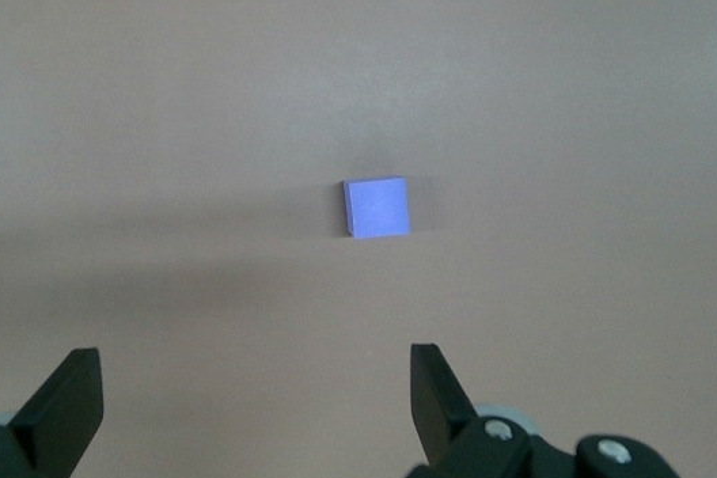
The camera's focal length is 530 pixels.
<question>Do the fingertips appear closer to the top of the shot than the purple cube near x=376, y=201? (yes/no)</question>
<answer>no</answer>
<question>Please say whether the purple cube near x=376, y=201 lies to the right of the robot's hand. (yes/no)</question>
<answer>yes</answer>
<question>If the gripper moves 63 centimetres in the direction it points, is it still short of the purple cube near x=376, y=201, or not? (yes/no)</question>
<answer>no</answer>
